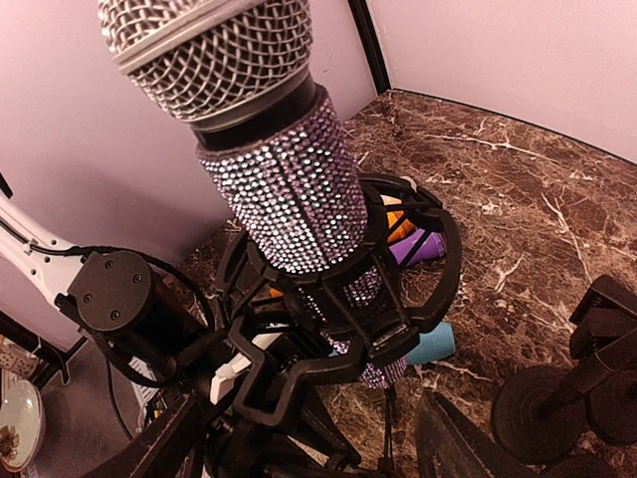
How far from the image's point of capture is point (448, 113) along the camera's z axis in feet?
2.110

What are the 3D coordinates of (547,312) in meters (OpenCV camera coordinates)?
(0.289, 0.088, 0.338)

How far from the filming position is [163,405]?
441 millimetres

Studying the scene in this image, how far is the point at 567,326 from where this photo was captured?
0.316 meters

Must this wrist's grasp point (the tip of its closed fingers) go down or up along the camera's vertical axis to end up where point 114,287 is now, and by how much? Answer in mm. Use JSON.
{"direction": "up", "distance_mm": 22}

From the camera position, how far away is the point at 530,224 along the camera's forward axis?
41.9 centimetres

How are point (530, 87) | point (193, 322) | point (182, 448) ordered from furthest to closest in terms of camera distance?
point (530, 87)
point (193, 322)
point (182, 448)

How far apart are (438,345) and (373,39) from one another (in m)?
0.711

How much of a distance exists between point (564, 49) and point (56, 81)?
83.6 centimetres

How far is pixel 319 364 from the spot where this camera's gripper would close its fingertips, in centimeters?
3.7

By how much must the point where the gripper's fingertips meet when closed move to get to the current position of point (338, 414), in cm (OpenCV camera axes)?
(3.4, 15.1, 26.7)

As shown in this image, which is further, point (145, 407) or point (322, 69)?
point (322, 69)

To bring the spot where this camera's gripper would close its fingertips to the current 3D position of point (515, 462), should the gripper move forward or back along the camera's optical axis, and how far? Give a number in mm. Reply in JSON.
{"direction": "back", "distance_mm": 41}

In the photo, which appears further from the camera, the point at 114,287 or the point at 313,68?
the point at 313,68

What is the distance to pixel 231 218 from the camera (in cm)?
66.5

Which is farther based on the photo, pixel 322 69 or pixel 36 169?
pixel 322 69

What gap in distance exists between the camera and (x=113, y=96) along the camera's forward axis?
473 mm

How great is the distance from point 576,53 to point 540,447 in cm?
57.6

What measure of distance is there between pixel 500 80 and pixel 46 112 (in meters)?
0.820

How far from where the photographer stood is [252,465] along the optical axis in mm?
178

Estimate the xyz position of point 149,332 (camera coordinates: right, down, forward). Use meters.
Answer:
(-0.103, 0.059, 0.197)

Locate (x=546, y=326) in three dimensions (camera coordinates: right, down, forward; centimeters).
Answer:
(28.1, 10.2, 32.8)

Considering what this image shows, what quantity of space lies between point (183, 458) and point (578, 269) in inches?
18.67

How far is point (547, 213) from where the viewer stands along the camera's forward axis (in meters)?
0.416

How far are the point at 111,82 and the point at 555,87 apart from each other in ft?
2.535

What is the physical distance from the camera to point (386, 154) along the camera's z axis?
2.037 feet

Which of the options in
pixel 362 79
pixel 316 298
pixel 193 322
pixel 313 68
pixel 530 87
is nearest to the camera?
pixel 316 298
